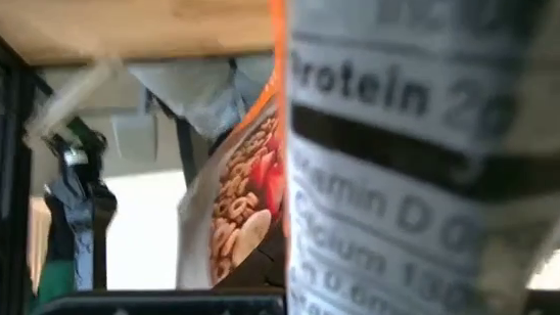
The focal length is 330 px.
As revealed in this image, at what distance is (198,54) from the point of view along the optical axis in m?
0.451

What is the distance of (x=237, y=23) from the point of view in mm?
405

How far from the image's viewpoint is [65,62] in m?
0.419

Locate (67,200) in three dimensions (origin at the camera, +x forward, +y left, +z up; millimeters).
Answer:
(578, 376, -77)

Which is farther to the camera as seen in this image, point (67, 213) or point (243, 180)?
point (67, 213)

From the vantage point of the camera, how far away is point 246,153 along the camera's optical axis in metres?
0.141

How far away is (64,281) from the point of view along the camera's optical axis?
56.7 centimetres

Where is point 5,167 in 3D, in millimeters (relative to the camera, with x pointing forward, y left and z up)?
(349, 295, -10)

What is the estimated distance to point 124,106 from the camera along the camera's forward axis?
54.5 cm

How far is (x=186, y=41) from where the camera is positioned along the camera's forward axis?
0.420 m

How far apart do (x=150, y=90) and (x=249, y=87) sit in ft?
0.511

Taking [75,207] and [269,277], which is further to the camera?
[75,207]

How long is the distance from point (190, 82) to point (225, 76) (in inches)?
2.11

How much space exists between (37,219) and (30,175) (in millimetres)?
51

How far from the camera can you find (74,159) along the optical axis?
588mm

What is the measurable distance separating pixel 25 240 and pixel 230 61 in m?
0.329

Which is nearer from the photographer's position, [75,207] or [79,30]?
[79,30]

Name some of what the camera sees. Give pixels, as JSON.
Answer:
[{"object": "cereal box", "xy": [428, 160]}]
